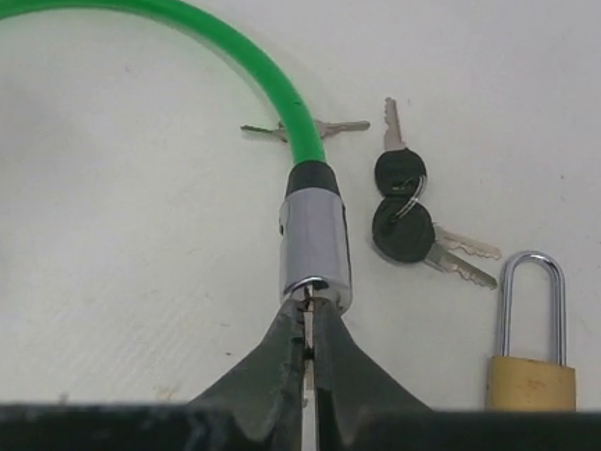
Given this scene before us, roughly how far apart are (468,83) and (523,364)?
0.136 m

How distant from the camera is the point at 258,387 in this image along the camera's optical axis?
0.281 feet

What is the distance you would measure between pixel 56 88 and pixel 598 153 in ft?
0.854

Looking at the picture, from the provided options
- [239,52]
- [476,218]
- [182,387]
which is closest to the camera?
[182,387]

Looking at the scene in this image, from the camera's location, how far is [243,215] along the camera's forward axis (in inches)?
9.33

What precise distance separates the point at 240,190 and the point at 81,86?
4.06 inches

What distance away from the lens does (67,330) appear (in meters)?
0.221

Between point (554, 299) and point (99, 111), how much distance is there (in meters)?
0.223

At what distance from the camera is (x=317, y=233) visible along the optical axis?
15.9 centimetres

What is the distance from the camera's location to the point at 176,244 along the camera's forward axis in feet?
0.766

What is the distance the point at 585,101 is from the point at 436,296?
4.77 inches

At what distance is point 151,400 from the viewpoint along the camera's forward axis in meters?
0.206

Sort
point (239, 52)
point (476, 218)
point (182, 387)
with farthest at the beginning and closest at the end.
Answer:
point (239, 52)
point (476, 218)
point (182, 387)

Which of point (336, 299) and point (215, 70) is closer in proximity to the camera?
point (336, 299)

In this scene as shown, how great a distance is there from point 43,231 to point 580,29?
0.897ft

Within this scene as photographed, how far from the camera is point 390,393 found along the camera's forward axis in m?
0.083

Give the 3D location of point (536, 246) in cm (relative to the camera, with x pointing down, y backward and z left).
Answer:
(0.9, -22.1, -9.8)

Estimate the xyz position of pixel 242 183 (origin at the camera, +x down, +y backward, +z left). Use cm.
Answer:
(-1.8, -24.4, 2.6)

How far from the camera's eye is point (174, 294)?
0.224 m

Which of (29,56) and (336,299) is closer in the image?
(336,299)

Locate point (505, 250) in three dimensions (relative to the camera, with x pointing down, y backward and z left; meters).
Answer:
(0.010, -0.222, -0.086)

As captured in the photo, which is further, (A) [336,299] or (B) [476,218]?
(B) [476,218]

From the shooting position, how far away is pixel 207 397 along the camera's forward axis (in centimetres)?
8.2
